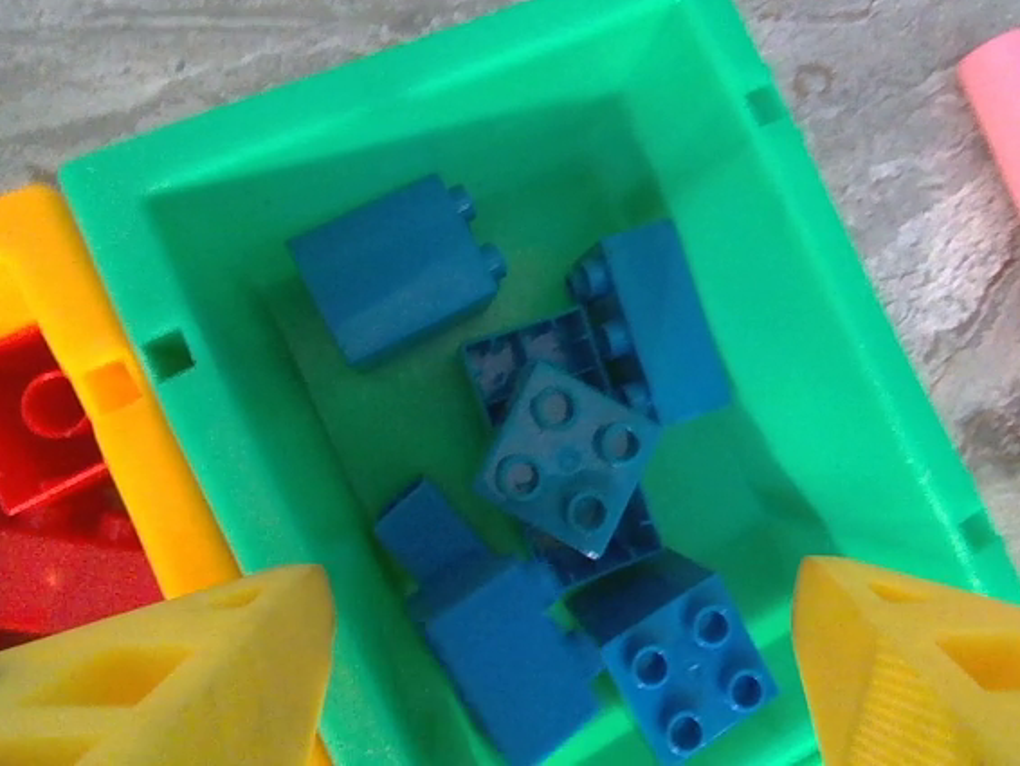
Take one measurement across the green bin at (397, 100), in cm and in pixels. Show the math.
Physical size: about 11.7 cm
Edges: (241, 564), (858, 259)
Size in pixels = sqrt((858 - 241)^2 + (564 - 259)^2) = 688 px
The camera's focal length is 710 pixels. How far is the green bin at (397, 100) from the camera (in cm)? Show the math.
Depth = focal length * physical size / size in pixels = 710 * 11.7 / 688 = 12.1 cm
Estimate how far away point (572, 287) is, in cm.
18.9
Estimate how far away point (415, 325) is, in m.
0.159
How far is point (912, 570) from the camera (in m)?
0.147
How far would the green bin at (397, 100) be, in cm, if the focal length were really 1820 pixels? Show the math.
Depth = focal length * physical size / size in pixels = 1820 * 11.7 / 688 = 31.0 cm
